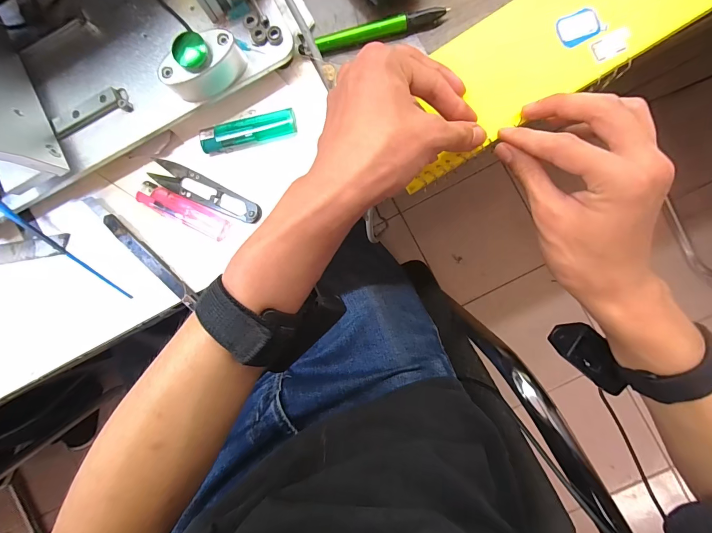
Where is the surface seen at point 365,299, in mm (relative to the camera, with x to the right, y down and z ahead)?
(11, 38, 387)

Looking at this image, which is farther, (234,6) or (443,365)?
(443,365)

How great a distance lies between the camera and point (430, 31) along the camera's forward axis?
10.45 inches

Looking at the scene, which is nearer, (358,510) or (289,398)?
(358,510)

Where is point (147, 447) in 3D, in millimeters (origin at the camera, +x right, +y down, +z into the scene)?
(-111, 97, 179)

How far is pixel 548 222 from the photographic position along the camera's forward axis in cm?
22.3

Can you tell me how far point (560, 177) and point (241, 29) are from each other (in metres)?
0.254

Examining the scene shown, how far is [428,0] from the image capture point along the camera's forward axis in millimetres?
265

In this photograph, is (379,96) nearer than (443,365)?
Yes

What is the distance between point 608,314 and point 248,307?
0.231 metres

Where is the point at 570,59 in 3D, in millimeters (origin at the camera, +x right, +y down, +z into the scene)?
(153, -149, 240)

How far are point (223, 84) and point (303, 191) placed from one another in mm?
146

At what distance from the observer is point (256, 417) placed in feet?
1.161

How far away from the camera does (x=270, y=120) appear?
267mm

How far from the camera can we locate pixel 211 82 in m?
0.252

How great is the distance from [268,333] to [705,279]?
3.735 ft

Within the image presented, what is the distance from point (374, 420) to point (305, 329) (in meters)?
0.158

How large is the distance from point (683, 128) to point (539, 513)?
93.7 cm

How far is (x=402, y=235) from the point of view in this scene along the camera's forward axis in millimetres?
940

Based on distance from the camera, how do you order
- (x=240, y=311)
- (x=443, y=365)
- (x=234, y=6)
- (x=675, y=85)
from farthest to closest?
1. (x=675, y=85)
2. (x=443, y=365)
3. (x=234, y=6)
4. (x=240, y=311)

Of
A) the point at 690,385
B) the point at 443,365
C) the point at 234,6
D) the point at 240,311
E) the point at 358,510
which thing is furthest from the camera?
the point at 443,365

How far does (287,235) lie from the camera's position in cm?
17.6

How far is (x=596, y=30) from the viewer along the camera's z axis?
238mm
